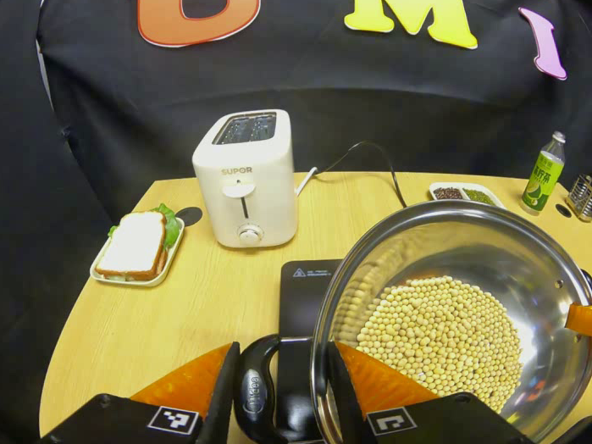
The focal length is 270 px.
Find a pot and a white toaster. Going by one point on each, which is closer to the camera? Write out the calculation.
Pot: pixel (457, 238), depth ≈ 20.2 cm
White toaster: pixel (243, 158), depth ≈ 26.9 cm
Depths: 20.2 < 26.9
Answer: pot
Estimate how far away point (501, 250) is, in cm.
19.2
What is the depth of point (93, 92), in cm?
41.1
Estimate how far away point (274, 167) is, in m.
0.280
